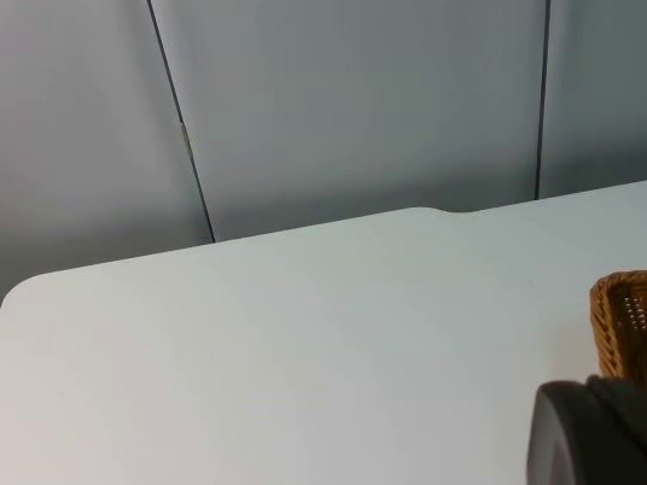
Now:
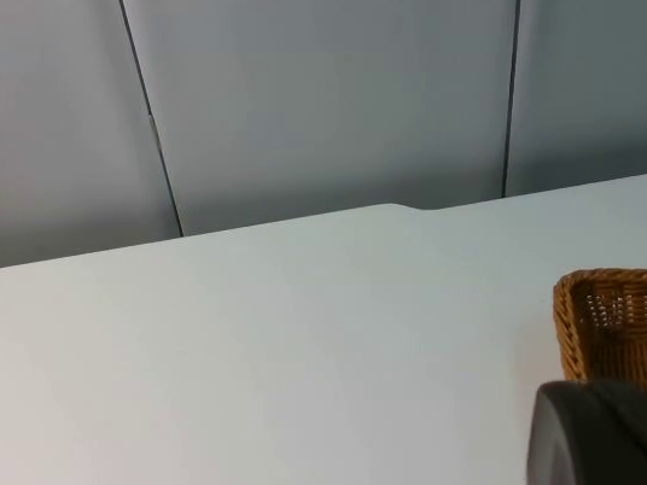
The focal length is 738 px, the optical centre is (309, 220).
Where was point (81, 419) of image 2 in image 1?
[118, 423]
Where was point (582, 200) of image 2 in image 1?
[618, 201]
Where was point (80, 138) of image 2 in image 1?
[113, 146]
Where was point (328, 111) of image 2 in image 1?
[358, 115]
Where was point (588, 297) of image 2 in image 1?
[626, 299]
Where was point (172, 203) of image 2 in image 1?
[203, 208]
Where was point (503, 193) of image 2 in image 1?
[537, 195]
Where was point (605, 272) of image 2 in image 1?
[643, 274]
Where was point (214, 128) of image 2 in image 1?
[244, 134]
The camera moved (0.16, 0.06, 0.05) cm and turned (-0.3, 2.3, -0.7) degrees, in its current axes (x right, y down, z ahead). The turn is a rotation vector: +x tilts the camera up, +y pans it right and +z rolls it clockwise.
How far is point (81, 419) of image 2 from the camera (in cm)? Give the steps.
Match in image 1: (118, 423)
Lens distortion: small
With the camera's turn undone = (118, 423) rotated by (0.3, -2.3, 0.7) degrees = (84, 419)
Parallax in x = 84 - 81 = 3 px, too small to triangulate
Depth by eye ≈ 63.9 cm
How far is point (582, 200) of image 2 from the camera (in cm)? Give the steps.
Match in image 1: (618, 201)
Lens distortion: small
With the camera's turn undone = (618, 201) rotated by (0.3, -2.3, 0.7) degrees = (584, 201)
Parallax in x = 584 - 582 = 2 px, too small to triangulate
Depth by eye ≈ 83.7 cm
